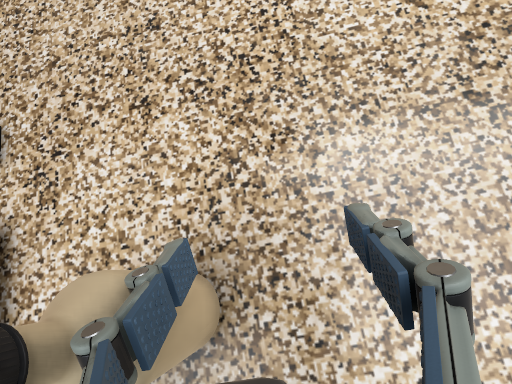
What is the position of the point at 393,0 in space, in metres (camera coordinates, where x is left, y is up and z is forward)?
(-0.143, 0.199, 0.325)

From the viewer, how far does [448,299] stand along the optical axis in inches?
3.72

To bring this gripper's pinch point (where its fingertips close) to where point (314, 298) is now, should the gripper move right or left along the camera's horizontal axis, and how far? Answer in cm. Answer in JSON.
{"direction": "right", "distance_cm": 4.4}

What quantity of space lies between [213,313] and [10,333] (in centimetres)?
16.1

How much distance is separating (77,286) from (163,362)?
2.46 inches

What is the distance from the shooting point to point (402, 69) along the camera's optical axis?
1.001ft

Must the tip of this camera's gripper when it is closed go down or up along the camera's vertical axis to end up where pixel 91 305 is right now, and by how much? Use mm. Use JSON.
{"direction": "down", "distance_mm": 21}

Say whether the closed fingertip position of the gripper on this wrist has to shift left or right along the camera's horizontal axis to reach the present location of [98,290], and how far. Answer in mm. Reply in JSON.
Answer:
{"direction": "left", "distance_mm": 86}

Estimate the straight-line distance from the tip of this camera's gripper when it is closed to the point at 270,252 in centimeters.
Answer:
11.7

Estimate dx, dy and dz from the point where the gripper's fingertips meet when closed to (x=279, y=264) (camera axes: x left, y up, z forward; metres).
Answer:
(-0.015, -0.032, 0.111)

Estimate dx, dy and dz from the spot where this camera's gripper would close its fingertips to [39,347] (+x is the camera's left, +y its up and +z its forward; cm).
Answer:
(8.8, -2.6, -5.1)

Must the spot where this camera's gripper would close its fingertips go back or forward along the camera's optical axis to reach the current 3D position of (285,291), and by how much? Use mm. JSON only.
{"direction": "forward", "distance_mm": 104}

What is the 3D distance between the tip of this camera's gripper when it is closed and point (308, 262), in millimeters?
118

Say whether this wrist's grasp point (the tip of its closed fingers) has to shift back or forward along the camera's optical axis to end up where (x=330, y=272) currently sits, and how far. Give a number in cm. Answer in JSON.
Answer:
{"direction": "forward", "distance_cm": 10.2}

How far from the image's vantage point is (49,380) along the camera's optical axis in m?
0.123

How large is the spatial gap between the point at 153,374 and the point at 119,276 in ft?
0.181

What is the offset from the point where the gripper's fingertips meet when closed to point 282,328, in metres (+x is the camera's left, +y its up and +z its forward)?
(-0.017, -0.083, 0.098)

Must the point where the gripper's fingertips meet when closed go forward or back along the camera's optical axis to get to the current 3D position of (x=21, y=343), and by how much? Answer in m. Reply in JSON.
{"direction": "back", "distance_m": 0.059}

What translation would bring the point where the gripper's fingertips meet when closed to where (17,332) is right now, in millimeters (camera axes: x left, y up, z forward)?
(91, -17, -57)

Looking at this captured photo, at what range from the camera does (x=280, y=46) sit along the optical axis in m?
0.333
